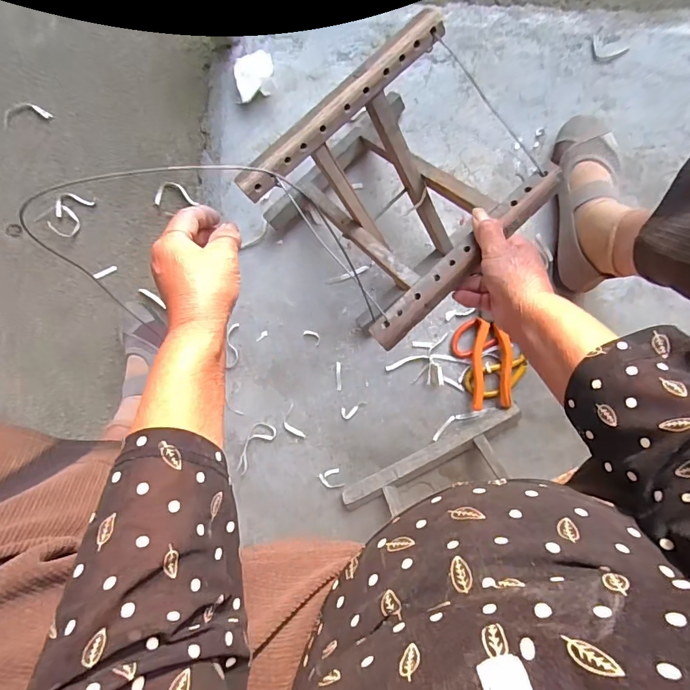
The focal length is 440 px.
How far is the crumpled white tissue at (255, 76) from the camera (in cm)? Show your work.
Opposite edges: (249, 53), (249, 103)
True size: about 6.7 cm
Apparent size = 103 - 53 = 50 px
Distance from the camera = focal length * true size / apparent size = 440 * 6.7 / 50 = 59.0 cm
